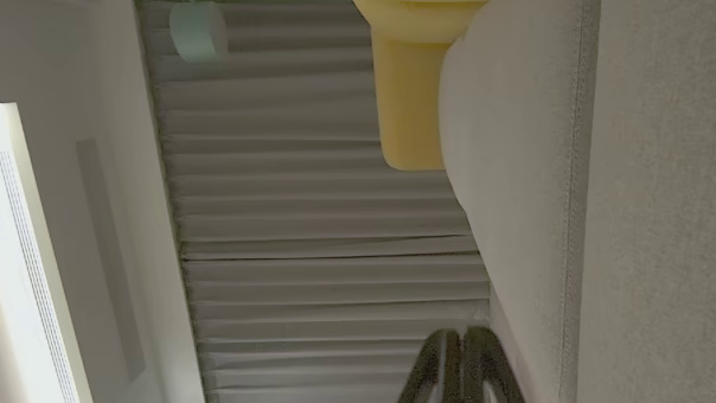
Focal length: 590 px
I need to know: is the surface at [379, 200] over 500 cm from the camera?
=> No.
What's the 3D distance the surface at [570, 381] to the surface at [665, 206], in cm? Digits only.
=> 44.8
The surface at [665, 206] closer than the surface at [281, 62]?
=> Yes.
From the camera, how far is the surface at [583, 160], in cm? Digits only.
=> 56.6
